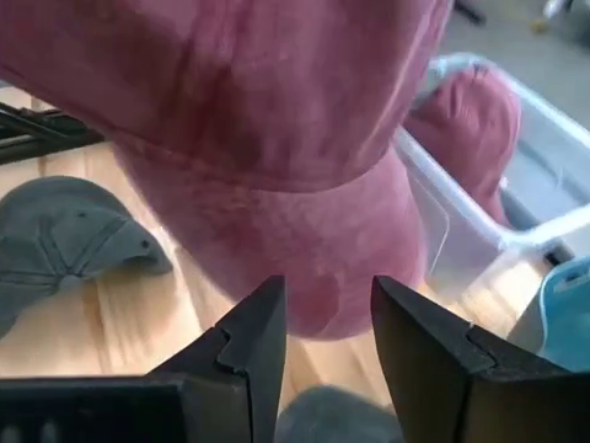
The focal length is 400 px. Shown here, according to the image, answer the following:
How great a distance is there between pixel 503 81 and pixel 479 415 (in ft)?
1.40

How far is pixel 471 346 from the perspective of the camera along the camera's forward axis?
6.5 cm

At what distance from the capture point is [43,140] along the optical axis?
1.769ft

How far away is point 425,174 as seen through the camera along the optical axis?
14.26 inches

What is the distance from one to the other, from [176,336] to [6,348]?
16.2cm

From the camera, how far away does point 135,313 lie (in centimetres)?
41.5

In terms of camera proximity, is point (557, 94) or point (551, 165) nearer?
point (551, 165)

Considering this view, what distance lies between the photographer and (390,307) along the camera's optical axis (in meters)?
0.09

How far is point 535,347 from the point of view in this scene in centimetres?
31.8

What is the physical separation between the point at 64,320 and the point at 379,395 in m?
0.32

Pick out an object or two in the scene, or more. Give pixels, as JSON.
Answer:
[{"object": "clear bin", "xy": [524, 185]}, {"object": "hanging maroon hat", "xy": [267, 148]}]

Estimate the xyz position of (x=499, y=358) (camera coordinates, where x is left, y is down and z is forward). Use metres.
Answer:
(-0.032, 0.021, 0.061)

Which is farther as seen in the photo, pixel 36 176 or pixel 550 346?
pixel 36 176

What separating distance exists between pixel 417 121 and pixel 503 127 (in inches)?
3.32

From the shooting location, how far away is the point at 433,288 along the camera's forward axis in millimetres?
445

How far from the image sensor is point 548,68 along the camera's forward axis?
8.016ft

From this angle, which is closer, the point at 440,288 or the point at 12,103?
the point at 440,288

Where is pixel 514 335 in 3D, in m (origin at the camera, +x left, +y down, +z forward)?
(-0.204, 0.106, 0.366)
